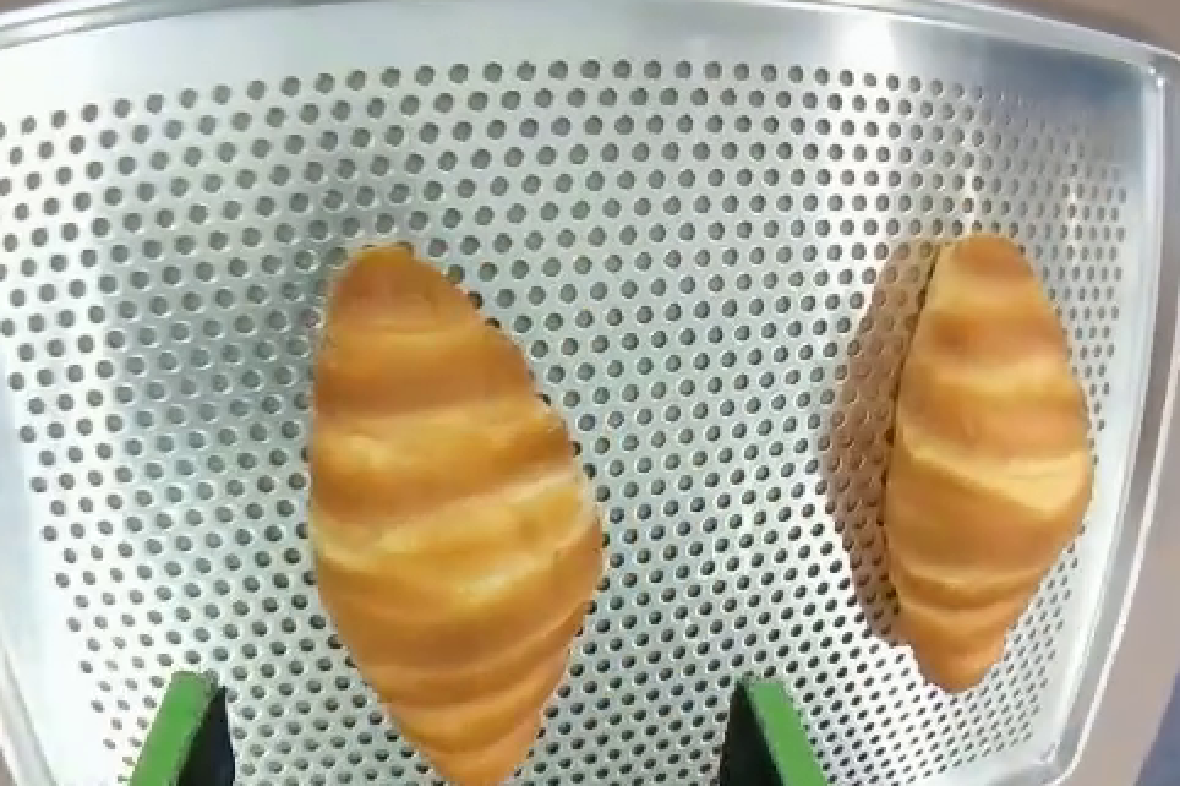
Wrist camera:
> need width of the bread located at (456, 525)
0.065 m
> Compute the depth of the perforated metal tray located at (696, 172) in camera coordinates.
0.216 m
> How far back from the lens is the bread located at (456, 525)?
0.186 m
> Compute the norm of the vector from the bread located at (456, 525) to the perforated metal tray located at (696, 172).
0.110 m
